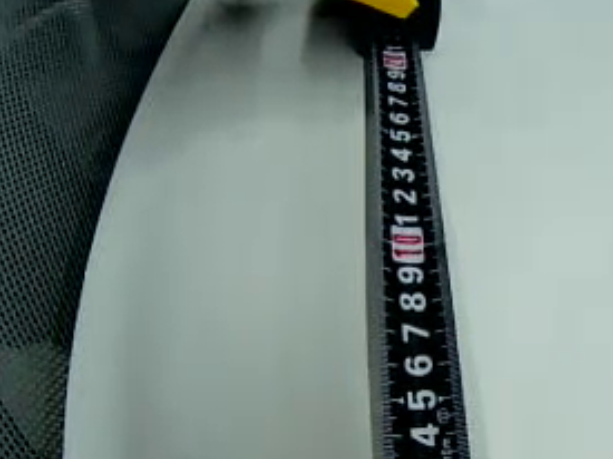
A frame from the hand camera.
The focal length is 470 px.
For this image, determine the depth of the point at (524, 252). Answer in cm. roughly 14.6 cm
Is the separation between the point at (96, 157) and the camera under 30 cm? yes
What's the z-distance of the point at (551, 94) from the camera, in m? roughly 0.182 m
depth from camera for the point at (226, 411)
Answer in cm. roughly 14.6 cm
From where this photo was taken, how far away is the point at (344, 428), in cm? roughly 13.2 cm
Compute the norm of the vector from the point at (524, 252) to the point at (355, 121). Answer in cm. roughly 9.1 cm
